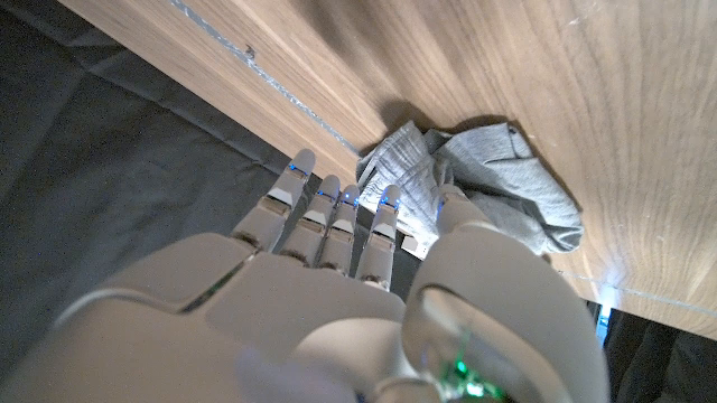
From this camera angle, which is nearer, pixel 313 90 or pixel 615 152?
pixel 615 152

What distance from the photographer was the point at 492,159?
0.736ft

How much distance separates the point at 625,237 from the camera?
287 millimetres

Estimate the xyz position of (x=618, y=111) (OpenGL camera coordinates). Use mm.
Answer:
(162, 55, -152)

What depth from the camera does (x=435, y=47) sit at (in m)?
0.164

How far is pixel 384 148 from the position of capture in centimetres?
24.9

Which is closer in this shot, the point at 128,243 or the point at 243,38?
the point at 243,38

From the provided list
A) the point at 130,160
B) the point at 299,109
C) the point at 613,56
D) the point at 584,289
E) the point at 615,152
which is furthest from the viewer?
the point at 584,289

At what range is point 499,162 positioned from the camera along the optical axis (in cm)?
22.4

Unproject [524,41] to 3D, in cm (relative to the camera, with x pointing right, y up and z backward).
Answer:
(9.5, 8.5, -13.8)

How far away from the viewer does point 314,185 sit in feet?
2.105

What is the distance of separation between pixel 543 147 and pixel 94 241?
0.614 metres

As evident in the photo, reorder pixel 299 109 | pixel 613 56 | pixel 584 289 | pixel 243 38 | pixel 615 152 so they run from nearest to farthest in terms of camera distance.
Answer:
1. pixel 613 56
2. pixel 615 152
3. pixel 243 38
4. pixel 299 109
5. pixel 584 289

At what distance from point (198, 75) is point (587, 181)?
517 millimetres

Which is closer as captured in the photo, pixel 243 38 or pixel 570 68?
pixel 570 68

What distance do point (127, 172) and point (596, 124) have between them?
599 millimetres

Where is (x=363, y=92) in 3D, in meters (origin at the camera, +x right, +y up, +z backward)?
(0.009, 0.102, -0.238)

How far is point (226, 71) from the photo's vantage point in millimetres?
338

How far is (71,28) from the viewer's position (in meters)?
0.373

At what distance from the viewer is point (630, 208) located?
239mm

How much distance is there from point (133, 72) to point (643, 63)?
0.613 m

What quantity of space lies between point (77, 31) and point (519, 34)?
587 millimetres

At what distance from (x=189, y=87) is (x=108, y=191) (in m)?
0.214
